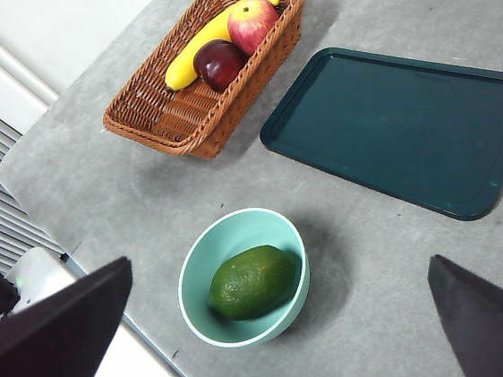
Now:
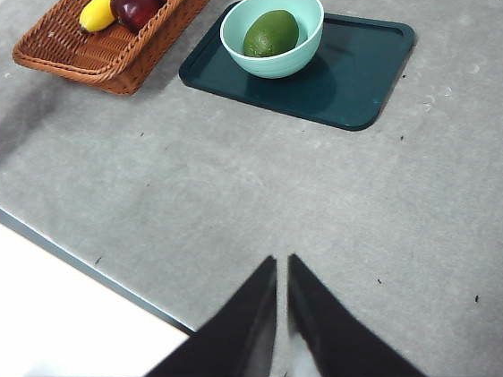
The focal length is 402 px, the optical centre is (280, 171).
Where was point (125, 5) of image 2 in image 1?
[208, 65]
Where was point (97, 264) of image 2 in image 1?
[174, 358]
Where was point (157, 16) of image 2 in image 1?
[237, 79]
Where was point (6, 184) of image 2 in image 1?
[96, 252]
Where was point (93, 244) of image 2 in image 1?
[171, 334]
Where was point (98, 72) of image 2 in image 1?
[178, 144]
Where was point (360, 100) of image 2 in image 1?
[472, 180]
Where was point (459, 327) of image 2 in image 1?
out of view
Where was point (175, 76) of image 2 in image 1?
[257, 138]
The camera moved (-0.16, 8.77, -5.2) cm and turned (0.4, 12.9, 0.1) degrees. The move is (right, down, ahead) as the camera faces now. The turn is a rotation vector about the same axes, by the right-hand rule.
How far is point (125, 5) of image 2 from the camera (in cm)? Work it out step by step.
In image 1: (208, 65)
Lens distortion: small
Without the rotation = (208, 65) rotated by (-0.4, -12.9, -0.1) degrees = (109, 61)
Shift in y = 61 - 5 = 56 px
Pixels from centre = 61 - 171 = -110 px
Depth = (focal length · move down - pixels from centre · move ahead) / shift = (402 · 8.77 - (-110) · (-5.2)) / 56 = (3525.54 - 572) / 56 = 2953.54 / 56 = 52.7 cm
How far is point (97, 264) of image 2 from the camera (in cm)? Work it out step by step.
In image 1: (174, 358)
Lens distortion: small
Without the rotation = (174, 358) rotated by (-0.4, -12.9, -0.1) degrees = (69, 379)
Shift in y = 379 - 264 = 115 px
Pixels from centre = 379 - 171 = 208 px
Depth = (focal length · move down - pixels from centre · move ahead) / shift = (402 · 8.77 - 208 · (-5.2)) / 115 = (3525.54 - (-1081.6)) / 115 = 4607.14 / 115 = 40.1 cm
